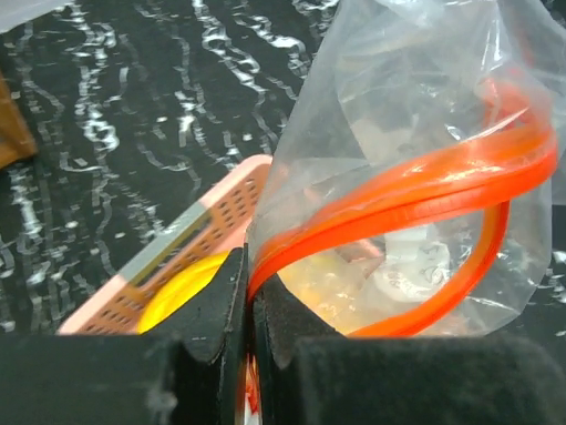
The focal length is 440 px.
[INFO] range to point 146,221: 40 cm
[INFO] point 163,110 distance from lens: 44 cm
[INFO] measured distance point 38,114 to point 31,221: 12 cm
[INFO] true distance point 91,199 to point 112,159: 4 cm
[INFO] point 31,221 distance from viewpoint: 40 cm
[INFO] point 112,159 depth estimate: 42 cm
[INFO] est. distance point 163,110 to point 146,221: 12 cm
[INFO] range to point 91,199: 41 cm
